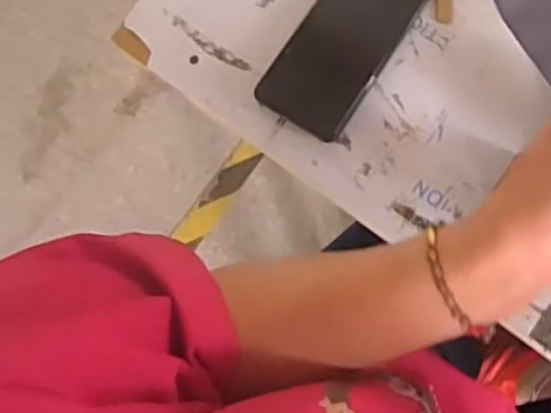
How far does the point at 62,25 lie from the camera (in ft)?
5.035

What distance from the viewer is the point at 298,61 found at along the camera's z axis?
1.825ft

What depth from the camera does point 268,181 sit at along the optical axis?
4.486 feet

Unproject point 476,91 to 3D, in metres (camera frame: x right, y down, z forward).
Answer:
(0.164, -0.093, 0.525)

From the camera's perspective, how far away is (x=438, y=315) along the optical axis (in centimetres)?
34.8

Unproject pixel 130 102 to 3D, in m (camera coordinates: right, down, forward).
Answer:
(-0.276, -0.216, 1.459)

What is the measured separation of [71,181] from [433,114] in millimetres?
1043

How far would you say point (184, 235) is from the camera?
1406mm

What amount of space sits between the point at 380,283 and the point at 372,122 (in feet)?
0.705

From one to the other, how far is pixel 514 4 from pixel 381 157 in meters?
0.257

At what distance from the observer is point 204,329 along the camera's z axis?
374 millimetres

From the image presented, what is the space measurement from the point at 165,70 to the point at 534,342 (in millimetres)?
374

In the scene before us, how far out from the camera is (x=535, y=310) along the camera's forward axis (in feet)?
1.648

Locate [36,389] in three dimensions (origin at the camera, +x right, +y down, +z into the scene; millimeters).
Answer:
(-76, 60, 267)

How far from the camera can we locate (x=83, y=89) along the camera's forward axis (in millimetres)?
1500

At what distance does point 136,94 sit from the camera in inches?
57.51
